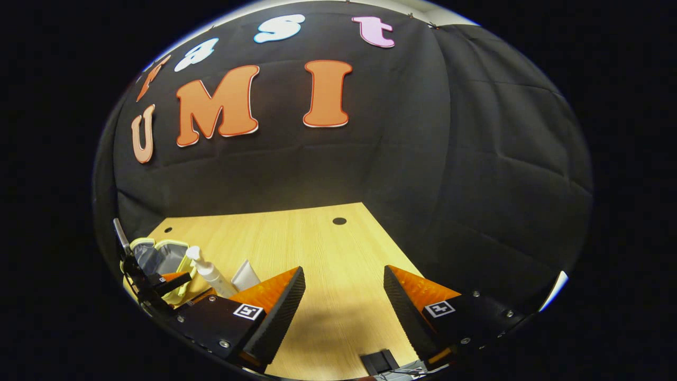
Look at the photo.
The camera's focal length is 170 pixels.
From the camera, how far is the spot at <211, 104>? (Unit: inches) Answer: Roughly 15 inches.
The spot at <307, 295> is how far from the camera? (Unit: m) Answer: Roughly 0.32 metres.
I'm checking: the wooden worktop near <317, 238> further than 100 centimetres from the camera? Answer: No.
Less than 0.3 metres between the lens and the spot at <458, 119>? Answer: No.
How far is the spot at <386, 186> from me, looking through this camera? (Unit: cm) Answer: Roughly 73 centimetres.
